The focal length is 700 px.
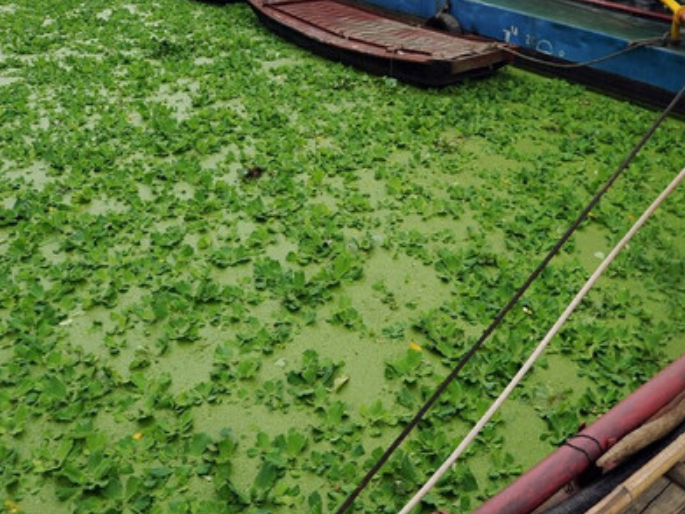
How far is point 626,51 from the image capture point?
765 centimetres

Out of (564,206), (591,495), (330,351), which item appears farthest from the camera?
(564,206)

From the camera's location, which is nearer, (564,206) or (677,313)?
(677,313)

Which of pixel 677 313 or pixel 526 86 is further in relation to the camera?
pixel 526 86

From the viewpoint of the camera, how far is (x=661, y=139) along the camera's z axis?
23.6 feet

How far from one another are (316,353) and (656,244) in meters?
2.97

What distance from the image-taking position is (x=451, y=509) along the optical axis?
3613 mm

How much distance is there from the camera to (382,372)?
449 centimetres

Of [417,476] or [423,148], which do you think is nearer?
[417,476]

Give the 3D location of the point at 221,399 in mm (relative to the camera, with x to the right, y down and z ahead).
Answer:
(-689, 821, 4332)

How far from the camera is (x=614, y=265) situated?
17.6ft

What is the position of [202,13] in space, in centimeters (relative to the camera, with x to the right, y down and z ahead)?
(-245, -435, 1248)

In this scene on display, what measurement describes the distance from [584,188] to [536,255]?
4.21ft

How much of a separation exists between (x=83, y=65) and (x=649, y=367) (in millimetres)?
8269

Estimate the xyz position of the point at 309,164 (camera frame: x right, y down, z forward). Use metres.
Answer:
(-0.31, -0.94, 7.01)

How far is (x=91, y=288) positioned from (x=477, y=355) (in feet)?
9.12

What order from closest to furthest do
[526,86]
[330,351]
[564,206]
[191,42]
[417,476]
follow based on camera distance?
[417,476] → [330,351] → [564,206] → [526,86] → [191,42]

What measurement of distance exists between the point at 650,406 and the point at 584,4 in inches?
320

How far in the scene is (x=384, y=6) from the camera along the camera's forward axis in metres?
11.3

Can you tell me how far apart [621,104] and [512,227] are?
356cm

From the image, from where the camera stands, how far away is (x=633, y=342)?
4532 mm

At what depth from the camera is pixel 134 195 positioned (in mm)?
6434

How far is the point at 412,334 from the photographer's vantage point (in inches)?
189
